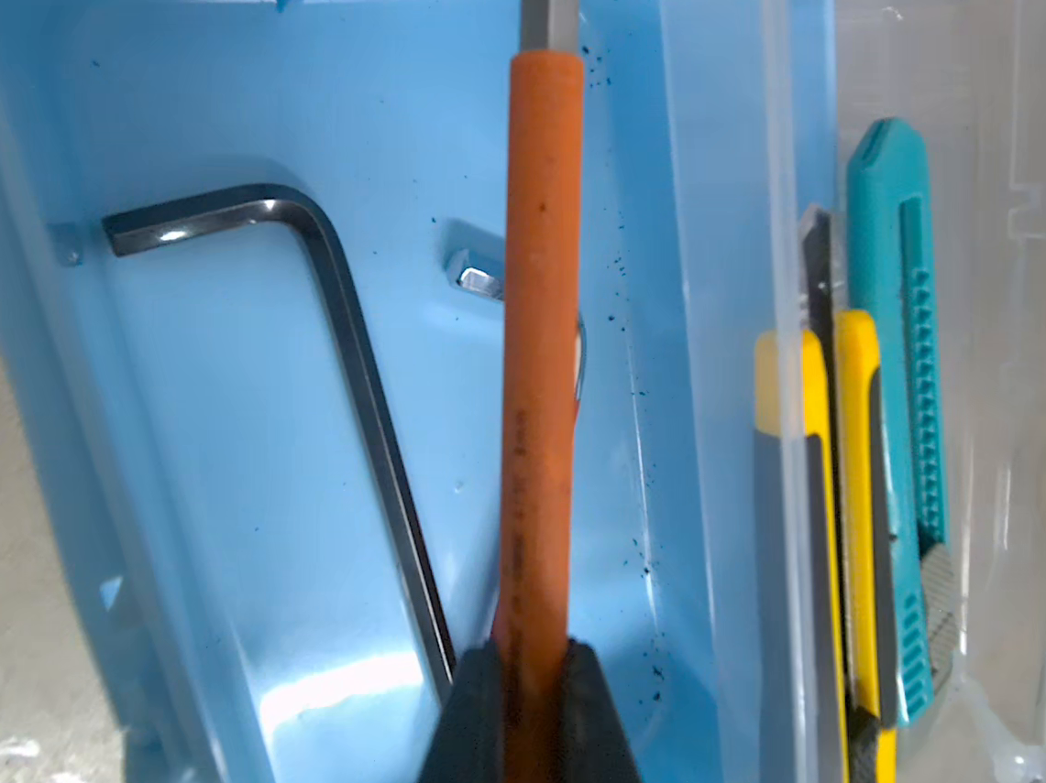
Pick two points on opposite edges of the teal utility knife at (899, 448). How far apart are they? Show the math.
Physical size ≈ 14.2 cm
Edges: (882, 119), (914, 718)
Size in the image = √((914 - 882)² + (718 - 119)²) = 600 px
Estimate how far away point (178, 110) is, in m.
0.130
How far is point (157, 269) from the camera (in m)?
0.133
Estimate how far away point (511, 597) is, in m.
0.087
